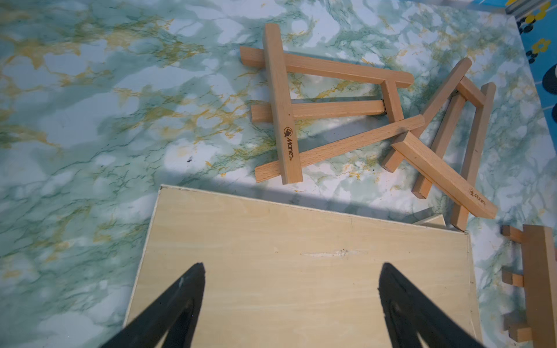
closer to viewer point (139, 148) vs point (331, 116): point (139, 148)
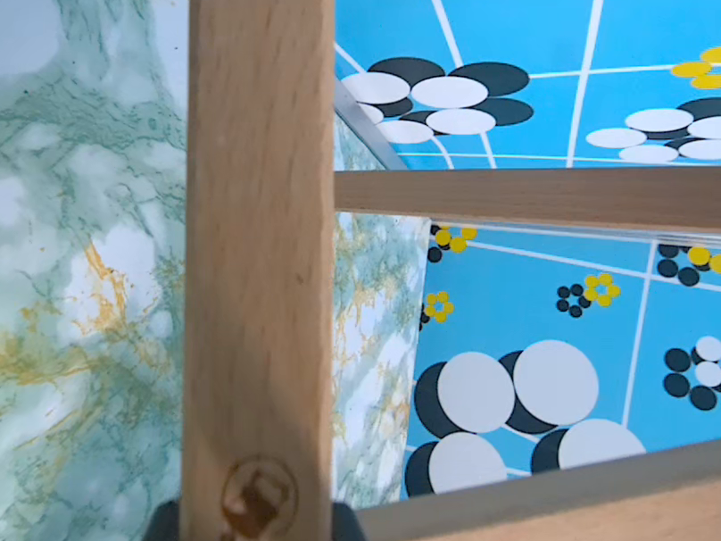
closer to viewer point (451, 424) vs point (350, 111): point (350, 111)
